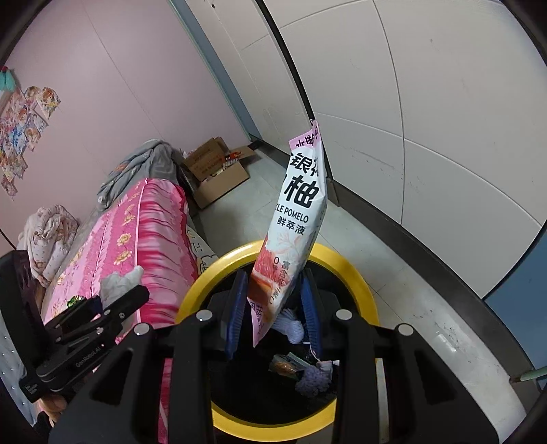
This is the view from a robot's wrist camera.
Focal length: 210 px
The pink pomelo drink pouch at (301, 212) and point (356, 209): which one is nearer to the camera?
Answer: the pink pomelo drink pouch at (301, 212)
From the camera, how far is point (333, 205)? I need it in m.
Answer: 1.037 m
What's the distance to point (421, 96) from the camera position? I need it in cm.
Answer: 26.1 cm
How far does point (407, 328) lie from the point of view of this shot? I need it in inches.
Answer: 2.4 in
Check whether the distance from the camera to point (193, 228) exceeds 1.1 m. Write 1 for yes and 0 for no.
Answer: 0
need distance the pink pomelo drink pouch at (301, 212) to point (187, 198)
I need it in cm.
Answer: 148.7 cm
